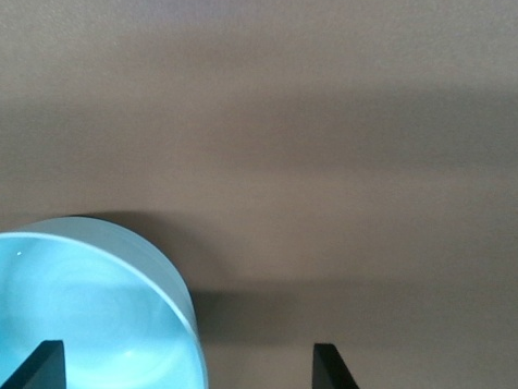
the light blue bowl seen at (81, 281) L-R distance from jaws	0.05 metres left
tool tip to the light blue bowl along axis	0.03 metres
